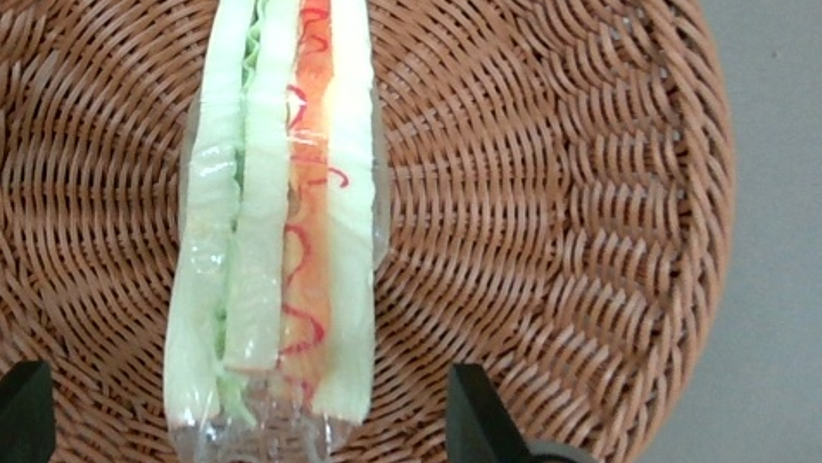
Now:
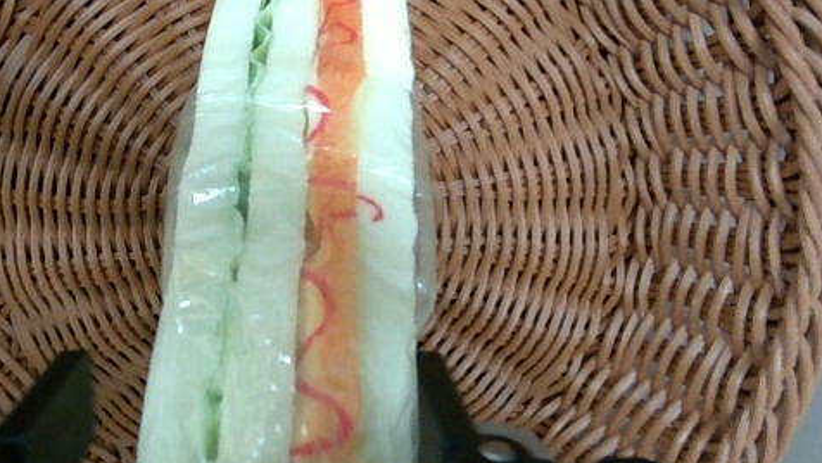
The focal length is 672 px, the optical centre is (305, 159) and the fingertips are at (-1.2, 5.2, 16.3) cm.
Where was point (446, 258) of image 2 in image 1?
[411, 231]
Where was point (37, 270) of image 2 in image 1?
[64, 250]
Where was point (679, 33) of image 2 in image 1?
[593, 39]
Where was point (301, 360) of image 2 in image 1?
[286, 288]
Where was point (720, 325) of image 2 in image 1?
[637, 279]
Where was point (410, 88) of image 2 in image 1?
[370, 86]
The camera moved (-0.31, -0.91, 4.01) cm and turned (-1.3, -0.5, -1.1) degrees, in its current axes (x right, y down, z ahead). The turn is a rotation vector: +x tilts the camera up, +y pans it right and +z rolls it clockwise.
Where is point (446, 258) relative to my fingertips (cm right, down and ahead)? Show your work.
In image 1: (411, 231)
Lens distortion: small
With the camera's turn undone = (411, 231) rotated by (1.3, 0.5, 1.1) degrees = (416, 218)
Parallax in y = 218 - 258 = -40 px
Pixels from centre = 218 - 159 = 59 px
Depth = (focal length * move down - pixels from centre * move ahead) / parallax = (672 * (-0.91) - 59 * 4.01) / (-40) = (-611.52 - 236.59) / (-40) = -848.11 / (-40) = 21.2 cm
Right of the camera = (x - centre x) * depth / focal length = (446 - 305) * 21.2 / 672 = 4.4 cm
Down from the camera = (y - centre y) * depth / focal length = (258 - 159) * 21.2 / 672 = 3.1 cm
From the fingertips = (right, down, depth) - fingertips = (4.4, 3.1, 21.2) - (-1.2, 5.2, 16.3) = (5.6, -2.1, 4.9) cm
Between the fingers? no
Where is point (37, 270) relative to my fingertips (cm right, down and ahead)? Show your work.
In image 1: (64, 250)
Lens distortion: small
With the camera's turn undone = (64, 250) rotated by (1.3, 0.5, 1.1) degrees = (70, 230)
Parallax in y = 230 - 270 = -40 px
Pixels from centre = 230 - 159 = 71 px
Depth = (focal length * move down - pixels from centre * move ahead) / parallax = (672 * (-0.91) - 71 * 4.01) / (-40) = (-611.52 - 284.71) / (-40) = -896.23 / (-40) = 22.4 cm
Right of the camera = (x - centre x) * depth / focal length = (37 - 305) * 22.4 / 672 = -8.9 cm
Down from the camera = (y - centre y) * depth / focal length = (270 - 159) * 22.4 / 672 = 3.7 cm
From the fingertips = (right, down, depth) - fingertips = (-8.9, 3.7, 22.4) - (-1.2, 5.2, 16.3) = (-7.7, -1.5, 6.1) cm
Between the fingers? no
